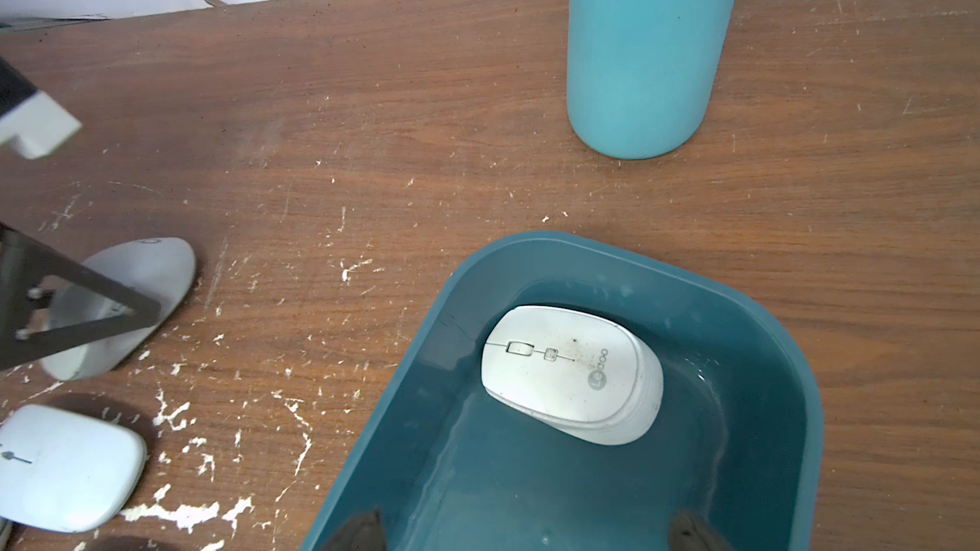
the white mouse at [569, 368] horizontal side vs hand:
right
measured depth of the white mouse at [569, 368]:
20 cm
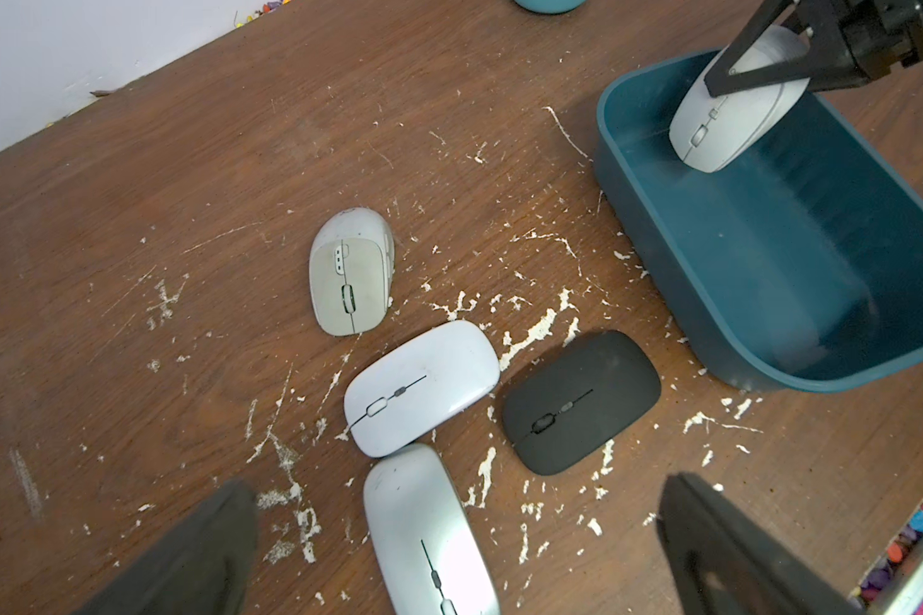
the black mouse at [590, 393] horizontal side vs hand:
right
measured depth of the black mouse at [590, 393]:
28 cm
